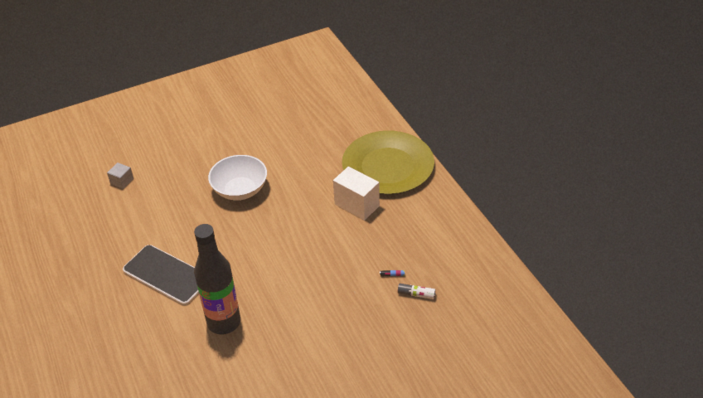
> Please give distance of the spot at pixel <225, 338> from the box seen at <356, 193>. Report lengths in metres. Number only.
0.37
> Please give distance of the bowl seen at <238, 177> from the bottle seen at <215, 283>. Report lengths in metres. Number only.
0.41
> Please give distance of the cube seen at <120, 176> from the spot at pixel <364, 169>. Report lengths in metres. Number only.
0.49
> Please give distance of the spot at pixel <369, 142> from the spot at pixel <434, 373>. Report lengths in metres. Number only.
0.57
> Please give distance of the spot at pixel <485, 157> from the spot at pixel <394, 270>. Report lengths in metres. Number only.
1.26
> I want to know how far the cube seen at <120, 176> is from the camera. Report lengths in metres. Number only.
1.80
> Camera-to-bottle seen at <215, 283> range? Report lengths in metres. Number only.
1.46
